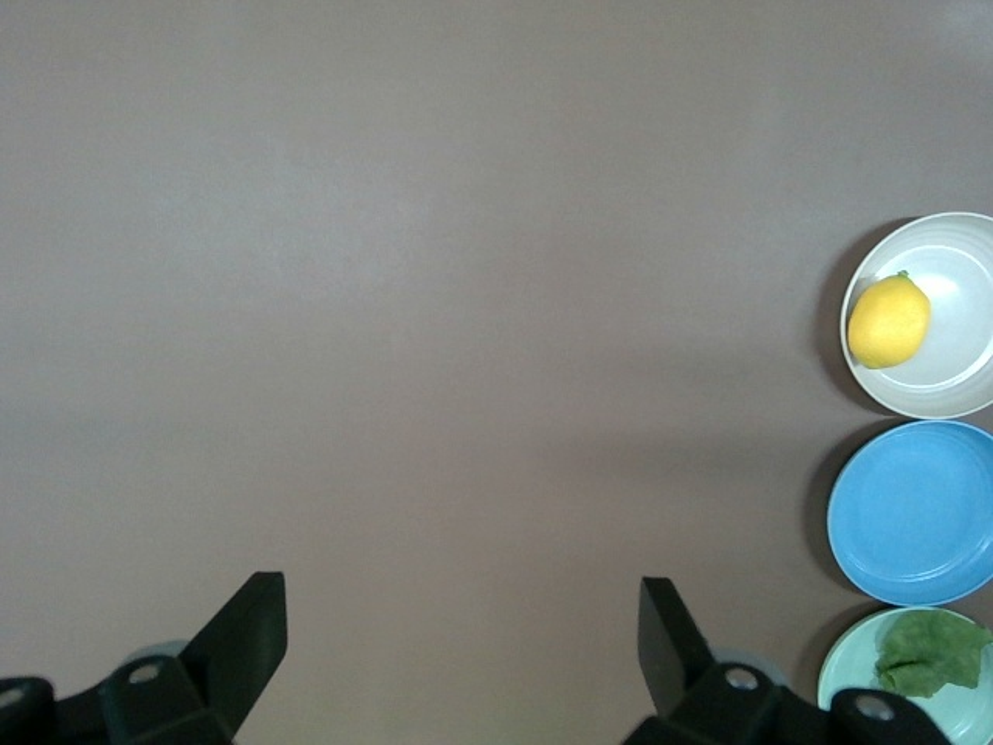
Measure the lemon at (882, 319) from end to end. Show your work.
Physical size ≈ 7.0 cm
Opposite edges: (859, 296), (915, 352)
Size in the image = √((915 - 859)² + (352 - 296)²) = 79 px
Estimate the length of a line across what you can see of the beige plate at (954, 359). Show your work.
Physical size ≈ 19.2 cm
Opposite edges: (916, 219), (916, 418)
Size in the image = 418 - 219 = 199 px
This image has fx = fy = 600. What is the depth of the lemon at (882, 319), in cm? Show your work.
Depth = focal length × physical size / size in the image = 600 × 7.0 / 79 = 53.2 cm
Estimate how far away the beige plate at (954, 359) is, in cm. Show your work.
Depth = focal length × physical size / size in the image = 600 × 19.2 / 199 = 57.9 cm
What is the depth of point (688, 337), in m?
0.596
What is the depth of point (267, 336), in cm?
59.9
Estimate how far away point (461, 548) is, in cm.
62.9
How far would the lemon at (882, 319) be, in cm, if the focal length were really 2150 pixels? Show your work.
Depth = focal length × physical size / size in the image = 2150 × 7.0 / 79 = 190.5 cm
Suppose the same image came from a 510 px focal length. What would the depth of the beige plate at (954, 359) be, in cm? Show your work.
Depth = focal length × physical size / size in the image = 510 × 19.2 / 199 = 49.2 cm
